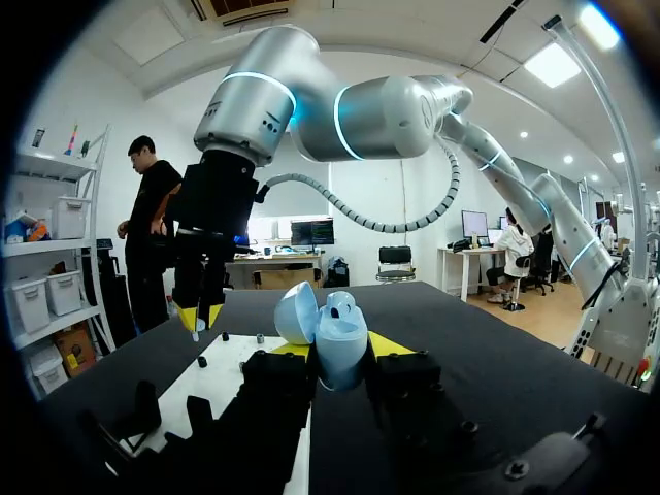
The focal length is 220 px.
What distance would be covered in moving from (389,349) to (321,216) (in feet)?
9.205

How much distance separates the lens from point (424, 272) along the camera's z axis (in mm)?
2757

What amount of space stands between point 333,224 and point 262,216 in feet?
3.329

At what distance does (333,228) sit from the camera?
2.624m

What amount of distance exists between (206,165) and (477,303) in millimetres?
2887

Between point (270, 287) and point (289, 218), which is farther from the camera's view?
point (289, 218)

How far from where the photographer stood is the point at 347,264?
2.788 metres

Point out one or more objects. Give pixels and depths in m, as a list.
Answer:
- open blue case (332, 326): 0.102 m

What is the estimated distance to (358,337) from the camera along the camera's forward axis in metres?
0.094

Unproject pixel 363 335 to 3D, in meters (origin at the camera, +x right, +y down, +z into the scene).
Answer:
(0.011, 0.039, 0.096)

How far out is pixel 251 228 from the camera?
2818 mm

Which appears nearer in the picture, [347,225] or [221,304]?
[221,304]

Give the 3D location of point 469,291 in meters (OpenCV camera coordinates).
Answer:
(1.892, 0.578, 2.744)

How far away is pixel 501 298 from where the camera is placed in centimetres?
213.9

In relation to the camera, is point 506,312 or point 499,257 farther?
point 499,257

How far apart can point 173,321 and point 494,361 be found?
1.855 ft

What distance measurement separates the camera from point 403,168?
278.6 cm

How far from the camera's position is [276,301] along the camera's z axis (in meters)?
0.527
